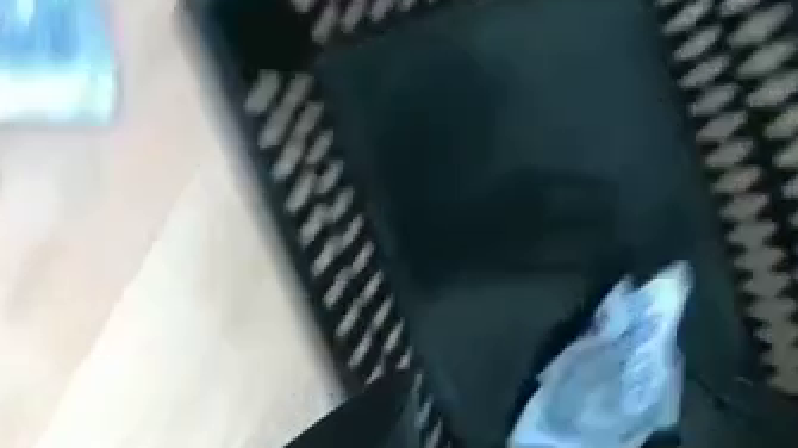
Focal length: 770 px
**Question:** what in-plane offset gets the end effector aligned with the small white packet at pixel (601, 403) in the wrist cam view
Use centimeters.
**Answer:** right: 2.2 centimetres, down: 4.5 centimetres

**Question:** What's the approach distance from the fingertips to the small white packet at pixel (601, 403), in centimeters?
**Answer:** 7.4 centimetres

